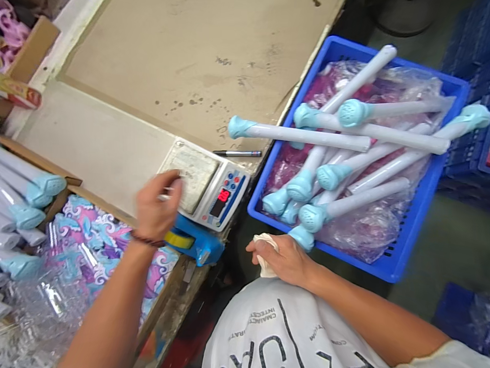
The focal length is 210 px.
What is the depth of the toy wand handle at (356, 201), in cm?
46.6
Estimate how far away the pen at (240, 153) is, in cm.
59.1
